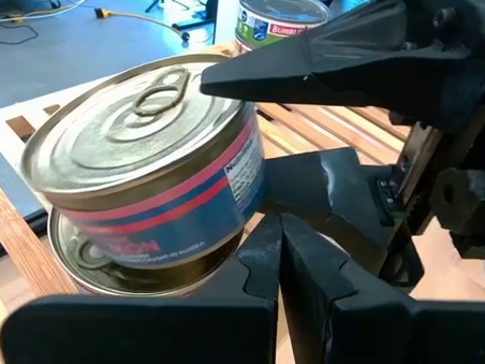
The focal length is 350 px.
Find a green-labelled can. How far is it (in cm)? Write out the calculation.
Position in the image: (280, 13)
Opposite edges: (238, 18), (327, 18)
Span in the image = 327 - 238 = 89 px
True span ≈ 8.0 cm
Distance = focal length * true span / span in the image = 350 * 8.0 / 89 = 31.5 cm
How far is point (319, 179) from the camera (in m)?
0.14
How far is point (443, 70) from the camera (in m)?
0.09
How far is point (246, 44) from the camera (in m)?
0.32
